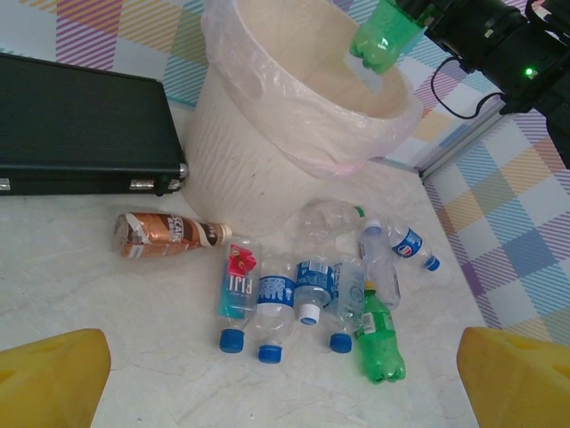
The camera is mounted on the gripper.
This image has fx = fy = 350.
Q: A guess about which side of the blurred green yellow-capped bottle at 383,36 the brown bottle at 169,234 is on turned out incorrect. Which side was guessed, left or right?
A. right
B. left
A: A
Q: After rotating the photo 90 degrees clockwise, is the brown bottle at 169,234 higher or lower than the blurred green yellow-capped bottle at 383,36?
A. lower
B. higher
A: B
